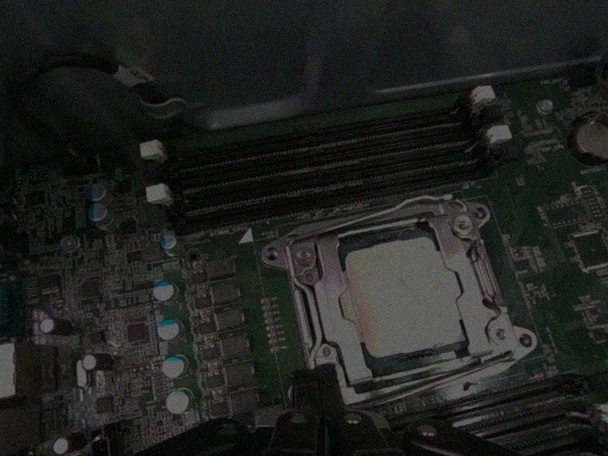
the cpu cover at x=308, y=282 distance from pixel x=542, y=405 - 102mm
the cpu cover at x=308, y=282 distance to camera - 176mm
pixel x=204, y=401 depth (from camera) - 163mm
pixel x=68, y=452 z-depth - 145mm
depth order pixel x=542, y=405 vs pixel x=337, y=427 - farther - pixel x=542, y=405
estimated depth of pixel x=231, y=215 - 183mm
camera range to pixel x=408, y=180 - 193mm
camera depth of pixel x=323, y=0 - 142mm
